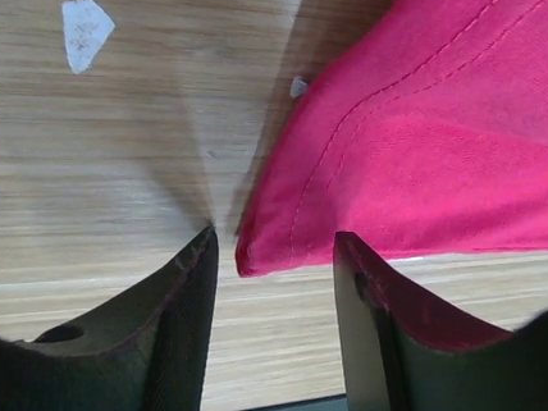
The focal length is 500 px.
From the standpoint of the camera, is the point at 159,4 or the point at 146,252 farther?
the point at 146,252

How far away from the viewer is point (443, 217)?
163 millimetres

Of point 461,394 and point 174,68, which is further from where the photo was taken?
point 174,68

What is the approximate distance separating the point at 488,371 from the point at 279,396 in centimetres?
24.3

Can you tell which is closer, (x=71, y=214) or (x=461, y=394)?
(x=461, y=394)

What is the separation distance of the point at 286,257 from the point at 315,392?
152 millimetres

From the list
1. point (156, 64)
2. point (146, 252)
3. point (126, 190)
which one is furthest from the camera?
point (146, 252)

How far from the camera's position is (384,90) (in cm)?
11.3

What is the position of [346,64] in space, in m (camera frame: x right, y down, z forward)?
(0.016, -0.031, 0.110)

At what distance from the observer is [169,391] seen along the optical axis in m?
0.08

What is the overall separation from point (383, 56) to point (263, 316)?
0.401ft

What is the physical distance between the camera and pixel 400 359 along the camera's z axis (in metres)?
0.07

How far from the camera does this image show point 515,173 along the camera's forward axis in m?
0.15

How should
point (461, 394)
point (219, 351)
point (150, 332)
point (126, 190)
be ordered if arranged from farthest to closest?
point (219, 351), point (126, 190), point (150, 332), point (461, 394)

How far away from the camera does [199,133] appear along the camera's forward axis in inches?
4.74

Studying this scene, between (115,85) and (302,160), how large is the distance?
49mm

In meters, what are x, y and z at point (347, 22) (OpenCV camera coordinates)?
(0.016, -0.039, 0.105)

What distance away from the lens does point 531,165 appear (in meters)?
0.15

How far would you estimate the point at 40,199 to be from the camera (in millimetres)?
125

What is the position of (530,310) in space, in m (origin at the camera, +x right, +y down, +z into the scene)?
(0.136, 0.055, 0.263)

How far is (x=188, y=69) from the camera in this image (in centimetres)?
10.6

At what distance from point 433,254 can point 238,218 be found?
2.93 inches

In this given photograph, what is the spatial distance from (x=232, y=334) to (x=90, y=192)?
0.10m
